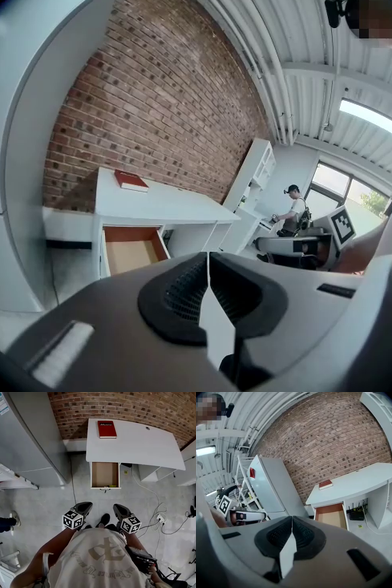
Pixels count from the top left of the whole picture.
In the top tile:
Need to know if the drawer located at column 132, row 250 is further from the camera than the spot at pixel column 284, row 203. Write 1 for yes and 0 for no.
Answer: 0
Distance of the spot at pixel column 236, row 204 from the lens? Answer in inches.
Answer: about 73.1 inches
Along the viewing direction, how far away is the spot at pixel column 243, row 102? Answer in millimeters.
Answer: about 1342 millimeters
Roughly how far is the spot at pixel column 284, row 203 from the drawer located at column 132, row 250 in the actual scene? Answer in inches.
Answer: about 113.6 inches
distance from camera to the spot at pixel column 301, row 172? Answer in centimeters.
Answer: about 214.0 centimeters
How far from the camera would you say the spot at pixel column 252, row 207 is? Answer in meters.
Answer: about 2.368 meters
